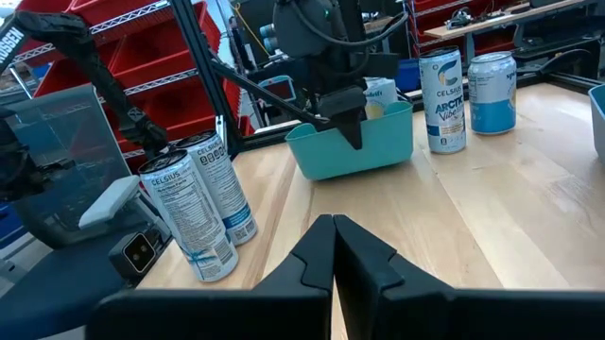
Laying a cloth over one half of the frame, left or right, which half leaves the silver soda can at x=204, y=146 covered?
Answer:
left
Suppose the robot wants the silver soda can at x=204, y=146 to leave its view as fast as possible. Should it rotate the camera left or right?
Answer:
right
